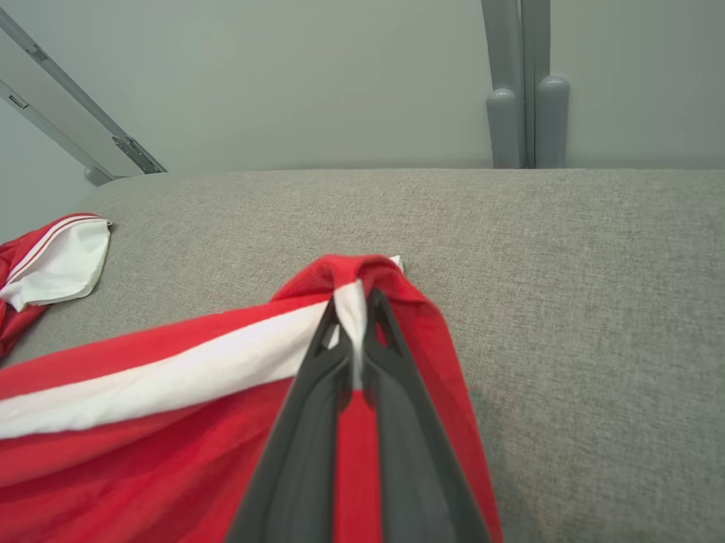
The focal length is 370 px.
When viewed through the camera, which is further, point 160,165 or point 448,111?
point 160,165

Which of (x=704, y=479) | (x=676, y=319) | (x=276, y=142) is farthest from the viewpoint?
(x=276, y=142)

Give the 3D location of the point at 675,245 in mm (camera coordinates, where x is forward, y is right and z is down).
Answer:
(186, 154, -13)

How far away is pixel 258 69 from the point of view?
600mm

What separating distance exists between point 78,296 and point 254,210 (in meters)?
0.195

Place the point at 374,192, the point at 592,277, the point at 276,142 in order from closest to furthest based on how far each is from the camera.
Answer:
the point at 592,277, the point at 374,192, the point at 276,142

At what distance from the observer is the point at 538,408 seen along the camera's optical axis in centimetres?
16.5

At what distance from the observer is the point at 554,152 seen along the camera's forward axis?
1.760ft

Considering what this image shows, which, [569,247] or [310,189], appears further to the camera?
[310,189]

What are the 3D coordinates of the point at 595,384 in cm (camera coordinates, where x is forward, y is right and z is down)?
(16.3, 10.0, 4.9)

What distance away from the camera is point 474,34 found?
43.9cm

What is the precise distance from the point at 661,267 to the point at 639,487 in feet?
0.332

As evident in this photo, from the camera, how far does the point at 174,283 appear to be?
0.306 m

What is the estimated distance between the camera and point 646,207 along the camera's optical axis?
204 millimetres

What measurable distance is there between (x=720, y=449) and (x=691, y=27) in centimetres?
42.7

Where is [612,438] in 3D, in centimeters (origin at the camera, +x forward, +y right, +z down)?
(15.1, 10.0, 6.7)

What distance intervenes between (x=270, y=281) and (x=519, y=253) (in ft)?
0.537

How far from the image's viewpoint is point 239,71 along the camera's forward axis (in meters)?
0.619

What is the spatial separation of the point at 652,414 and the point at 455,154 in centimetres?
51.9

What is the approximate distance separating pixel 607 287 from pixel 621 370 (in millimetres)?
42

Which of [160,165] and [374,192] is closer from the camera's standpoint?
[374,192]

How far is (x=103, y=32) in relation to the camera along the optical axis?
65.3 cm

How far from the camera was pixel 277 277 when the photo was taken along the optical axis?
266mm
